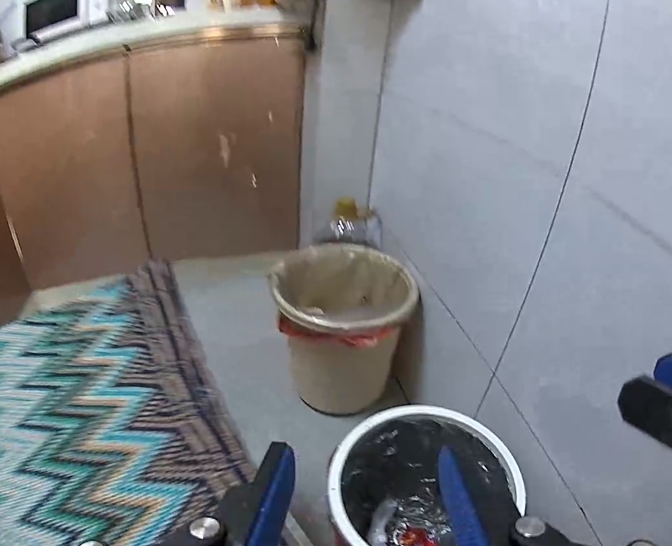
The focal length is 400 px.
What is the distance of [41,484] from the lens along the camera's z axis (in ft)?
0.612

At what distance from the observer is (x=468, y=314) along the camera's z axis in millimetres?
581

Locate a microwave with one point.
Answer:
[56, 11]

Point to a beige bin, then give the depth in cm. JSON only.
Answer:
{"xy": [344, 339], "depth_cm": 63.0}

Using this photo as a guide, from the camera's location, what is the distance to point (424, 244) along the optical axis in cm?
70.9

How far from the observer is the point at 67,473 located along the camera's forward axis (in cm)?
19.9

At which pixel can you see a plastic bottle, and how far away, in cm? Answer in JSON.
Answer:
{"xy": [351, 225], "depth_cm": 88.0}

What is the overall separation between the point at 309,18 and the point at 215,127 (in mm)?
358

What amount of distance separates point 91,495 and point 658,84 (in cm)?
52.7

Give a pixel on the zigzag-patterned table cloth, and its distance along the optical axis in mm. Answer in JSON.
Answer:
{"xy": [49, 404], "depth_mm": 243}

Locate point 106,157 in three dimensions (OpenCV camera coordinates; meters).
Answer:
(-0.599, -0.328, 0.894)

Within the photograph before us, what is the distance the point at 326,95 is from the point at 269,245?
0.503 meters

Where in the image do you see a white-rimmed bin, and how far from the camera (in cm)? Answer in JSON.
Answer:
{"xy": [425, 423], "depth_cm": 50.0}

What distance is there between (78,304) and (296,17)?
0.821m

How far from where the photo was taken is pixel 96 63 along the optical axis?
757 mm

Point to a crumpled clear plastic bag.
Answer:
[383, 521]

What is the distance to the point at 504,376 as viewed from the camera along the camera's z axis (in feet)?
1.614

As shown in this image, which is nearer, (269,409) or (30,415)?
(30,415)

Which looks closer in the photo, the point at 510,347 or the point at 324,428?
the point at 510,347

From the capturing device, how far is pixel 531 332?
43.7 centimetres

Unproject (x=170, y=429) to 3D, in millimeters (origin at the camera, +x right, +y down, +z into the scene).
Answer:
(-114, 100, 235)

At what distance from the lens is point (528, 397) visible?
17.38 inches
